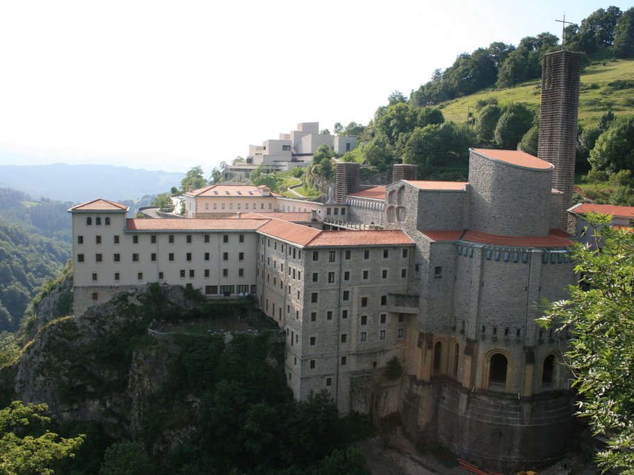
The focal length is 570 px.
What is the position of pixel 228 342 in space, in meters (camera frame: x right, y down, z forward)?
(-7.60, 9.04, 48.62)

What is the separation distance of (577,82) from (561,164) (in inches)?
332

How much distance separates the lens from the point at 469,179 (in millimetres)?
50125

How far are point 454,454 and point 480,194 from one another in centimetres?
2192

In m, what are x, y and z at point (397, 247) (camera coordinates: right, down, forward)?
(6.85, 0.86, 48.31)

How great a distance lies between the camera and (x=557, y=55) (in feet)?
189

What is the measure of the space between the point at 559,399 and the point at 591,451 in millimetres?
4757

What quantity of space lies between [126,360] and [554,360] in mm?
36859

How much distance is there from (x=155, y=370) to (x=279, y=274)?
13402mm

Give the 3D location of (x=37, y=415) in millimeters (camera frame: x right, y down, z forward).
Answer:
(-15643, 9972, 31687)

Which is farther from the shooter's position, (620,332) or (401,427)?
(401,427)

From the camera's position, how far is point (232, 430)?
44.3 meters

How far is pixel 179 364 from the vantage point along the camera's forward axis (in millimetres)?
48124

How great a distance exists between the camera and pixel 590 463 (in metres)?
45.6

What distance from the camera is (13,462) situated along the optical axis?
28062mm

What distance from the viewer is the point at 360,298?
156 ft

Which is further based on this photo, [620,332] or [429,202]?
[429,202]

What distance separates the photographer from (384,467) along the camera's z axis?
147 feet

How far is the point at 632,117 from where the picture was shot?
3071 inches

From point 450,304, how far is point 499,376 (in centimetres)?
734
